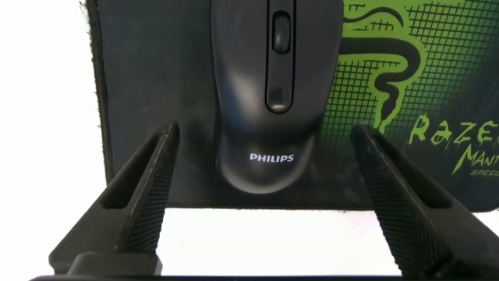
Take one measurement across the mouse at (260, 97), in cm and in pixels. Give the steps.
Actual size ≈ 4.7 cm
Edges: (217, 97), (328, 97)
Size in the image = 328 - 217 = 111 px
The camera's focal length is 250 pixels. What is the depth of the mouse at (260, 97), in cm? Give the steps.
Distance from the camera = focal length · actual size / size in the image = 250 · 4.7 / 111 = 10.6 cm
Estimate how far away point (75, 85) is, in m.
0.130
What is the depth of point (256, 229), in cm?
17.3
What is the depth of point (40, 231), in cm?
15.8
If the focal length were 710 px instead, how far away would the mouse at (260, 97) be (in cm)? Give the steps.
Distance from the camera = focal length · actual size / size in the image = 710 · 4.7 / 111 = 30.1 cm
